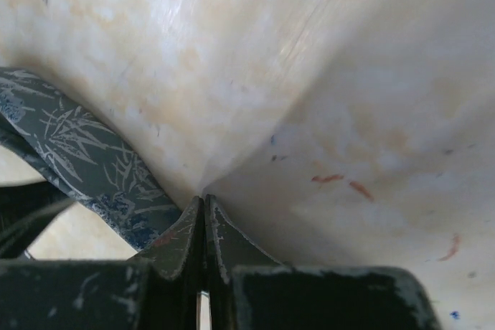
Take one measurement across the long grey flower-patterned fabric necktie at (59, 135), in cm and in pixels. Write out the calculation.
Actual span ≈ 3.9 cm
Edges: (36, 169), (80, 106)
Span in pixels = sqrt((80 - 36)^2 + (169 - 106)^2) = 77 px
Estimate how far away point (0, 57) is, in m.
0.179
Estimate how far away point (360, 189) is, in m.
0.110
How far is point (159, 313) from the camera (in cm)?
4.0
